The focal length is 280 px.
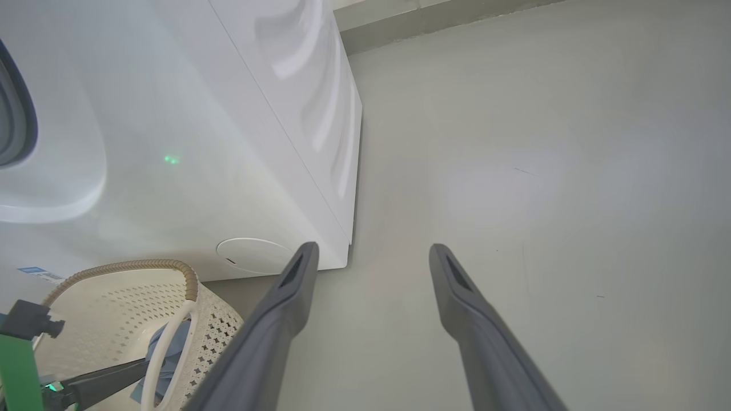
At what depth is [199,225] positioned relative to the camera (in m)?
0.299

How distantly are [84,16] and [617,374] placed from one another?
1.498 ft

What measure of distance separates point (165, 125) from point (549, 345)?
14.88 inches

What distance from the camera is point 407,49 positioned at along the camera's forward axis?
2.307 feet

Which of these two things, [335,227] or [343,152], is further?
[343,152]

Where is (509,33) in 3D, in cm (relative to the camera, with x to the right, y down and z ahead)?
(33.0, -39.9, 61.8)

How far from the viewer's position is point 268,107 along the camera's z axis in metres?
0.233

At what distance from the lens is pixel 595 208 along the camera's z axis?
0.340 metres

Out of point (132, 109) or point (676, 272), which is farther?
point (676, 272)

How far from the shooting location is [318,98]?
352 mm

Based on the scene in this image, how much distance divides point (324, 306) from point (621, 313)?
32.3 cm

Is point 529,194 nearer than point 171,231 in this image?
No

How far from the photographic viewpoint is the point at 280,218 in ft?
0.899

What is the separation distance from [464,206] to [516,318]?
0.519ft

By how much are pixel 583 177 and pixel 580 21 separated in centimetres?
45.0

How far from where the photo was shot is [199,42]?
0.162 metres

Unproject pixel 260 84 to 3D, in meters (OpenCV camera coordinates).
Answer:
(-0.084, -0.102, 0.225)

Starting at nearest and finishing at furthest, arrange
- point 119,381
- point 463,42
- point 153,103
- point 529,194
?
1. point 153,103
2. point 119,381
3. point 529,194
4. point 463,42

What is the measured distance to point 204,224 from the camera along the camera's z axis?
296mm

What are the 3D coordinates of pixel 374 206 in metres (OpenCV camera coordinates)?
(0.017, -0.004, 0.447)

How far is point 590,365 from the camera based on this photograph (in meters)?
0.247

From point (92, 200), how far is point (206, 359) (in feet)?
0.662

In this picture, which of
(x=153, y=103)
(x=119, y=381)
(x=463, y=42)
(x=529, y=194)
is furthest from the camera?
(x=463, y=42)
